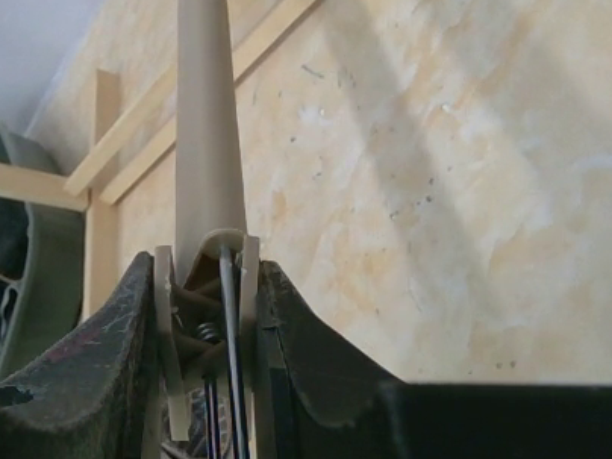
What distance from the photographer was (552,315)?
0.233 m

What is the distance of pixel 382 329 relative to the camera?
0.957ft

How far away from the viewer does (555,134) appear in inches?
9.54

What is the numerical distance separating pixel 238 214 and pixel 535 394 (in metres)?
0.106

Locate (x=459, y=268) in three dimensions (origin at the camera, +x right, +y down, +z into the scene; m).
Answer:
(0.059, 0.015, 0.265)

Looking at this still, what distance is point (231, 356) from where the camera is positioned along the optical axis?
0.400ft

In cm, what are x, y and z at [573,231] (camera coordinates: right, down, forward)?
(8.9, 0.0, 23.2)

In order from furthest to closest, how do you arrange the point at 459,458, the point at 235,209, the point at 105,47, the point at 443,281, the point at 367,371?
the point at 105,47, the point at 443,281, the point at 235,209, the point at 367,371, the point at 459,458

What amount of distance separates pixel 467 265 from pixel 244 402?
0.534 ft

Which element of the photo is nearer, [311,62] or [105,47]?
[311,62]

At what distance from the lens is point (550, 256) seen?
23.7cm

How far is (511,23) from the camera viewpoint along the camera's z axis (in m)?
0.265

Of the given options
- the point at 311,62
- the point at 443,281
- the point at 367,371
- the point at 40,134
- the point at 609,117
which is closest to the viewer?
the point at 367,371

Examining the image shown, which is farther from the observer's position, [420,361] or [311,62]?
[311,62]

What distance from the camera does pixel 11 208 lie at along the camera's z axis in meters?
0.722

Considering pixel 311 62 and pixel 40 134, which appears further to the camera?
pixel 40 134

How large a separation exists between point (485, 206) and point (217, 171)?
0.479 ft

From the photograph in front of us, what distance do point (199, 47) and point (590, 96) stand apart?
5.53 inches

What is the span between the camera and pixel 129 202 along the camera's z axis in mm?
534

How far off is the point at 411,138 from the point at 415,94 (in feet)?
0.067

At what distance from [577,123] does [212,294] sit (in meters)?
0.160

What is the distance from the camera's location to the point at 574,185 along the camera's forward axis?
233 mm

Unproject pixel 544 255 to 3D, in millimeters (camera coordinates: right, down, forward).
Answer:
(82, 8, 238)
